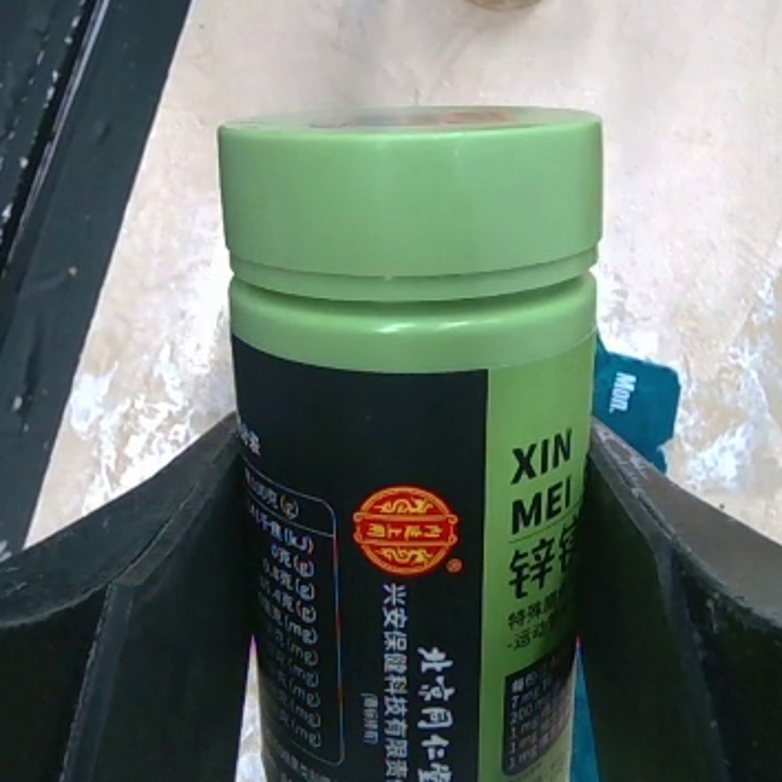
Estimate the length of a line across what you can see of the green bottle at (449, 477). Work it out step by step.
Actual size ≈ 4.4 cm
Opposite edges: (246, 477), (584, 477)
Apparent size = 584 − 246 = 338 px
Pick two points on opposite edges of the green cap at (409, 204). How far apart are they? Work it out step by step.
Actual size ≈ 4.5 cm
Opposite edges: (224, 204), (601, 204)
Apparent size = 601 − 224 = 377 px
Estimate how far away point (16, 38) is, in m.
0.350
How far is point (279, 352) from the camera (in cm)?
10.2
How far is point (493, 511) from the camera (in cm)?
10.4
